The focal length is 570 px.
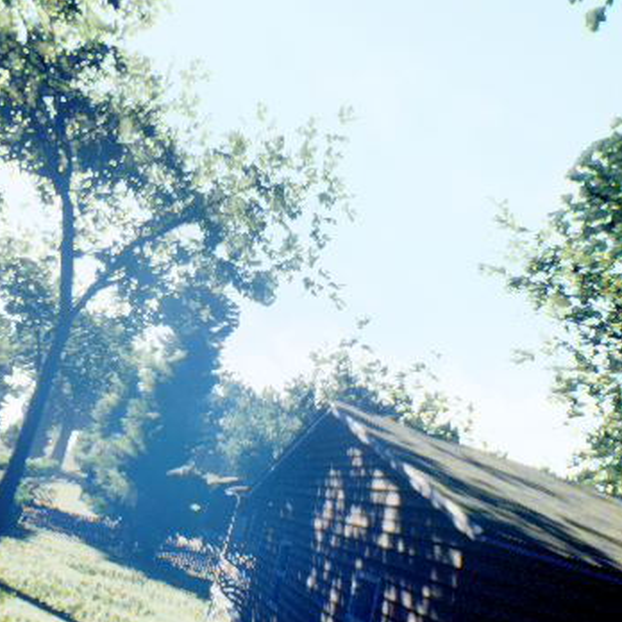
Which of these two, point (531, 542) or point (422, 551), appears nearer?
point (531, 542)

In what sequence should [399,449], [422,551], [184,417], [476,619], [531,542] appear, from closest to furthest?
1. [531,542]
2. [476,619]
3. [422,551]
4. [399,449]
5. [184,417]

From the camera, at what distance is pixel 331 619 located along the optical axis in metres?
10.4

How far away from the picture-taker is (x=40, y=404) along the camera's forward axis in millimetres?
17793

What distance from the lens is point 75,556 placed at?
2368cm

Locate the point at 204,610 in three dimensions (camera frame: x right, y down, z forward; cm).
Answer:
(-414, 1148, 2120)

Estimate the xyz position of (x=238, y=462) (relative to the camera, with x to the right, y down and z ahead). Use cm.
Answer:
(-1039, 2116, 7830)

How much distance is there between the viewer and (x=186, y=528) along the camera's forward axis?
93.5 feet

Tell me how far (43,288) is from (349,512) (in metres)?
40.9

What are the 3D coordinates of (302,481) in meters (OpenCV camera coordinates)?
(-0.28, 4.45, 14.73)

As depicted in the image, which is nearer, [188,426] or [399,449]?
[399,449]

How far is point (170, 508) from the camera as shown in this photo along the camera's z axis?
1153 inches

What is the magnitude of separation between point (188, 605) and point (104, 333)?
1345 inches

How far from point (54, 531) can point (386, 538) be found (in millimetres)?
25497

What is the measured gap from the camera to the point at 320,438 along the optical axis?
1429cm

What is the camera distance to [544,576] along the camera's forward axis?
784 centimetres

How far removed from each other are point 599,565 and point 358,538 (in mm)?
4726

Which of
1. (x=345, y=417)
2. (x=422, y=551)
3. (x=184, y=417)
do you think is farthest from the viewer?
(x=184, y=417)

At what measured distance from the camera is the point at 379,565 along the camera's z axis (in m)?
9.42

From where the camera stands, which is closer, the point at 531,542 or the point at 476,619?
the point at 531,542

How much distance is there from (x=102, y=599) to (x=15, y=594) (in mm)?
3628

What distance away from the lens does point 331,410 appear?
12.8 m

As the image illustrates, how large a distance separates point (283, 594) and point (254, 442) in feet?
216
